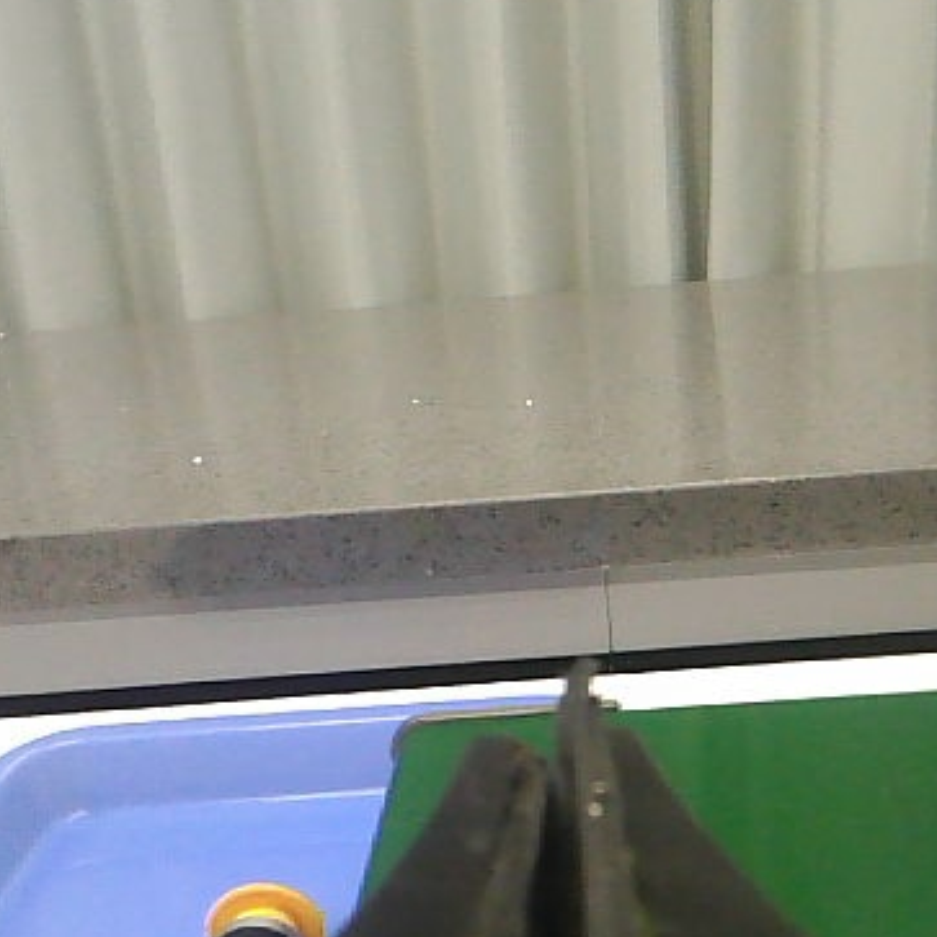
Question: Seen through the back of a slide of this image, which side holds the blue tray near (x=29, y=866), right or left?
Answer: right

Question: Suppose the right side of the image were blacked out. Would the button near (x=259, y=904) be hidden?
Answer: no

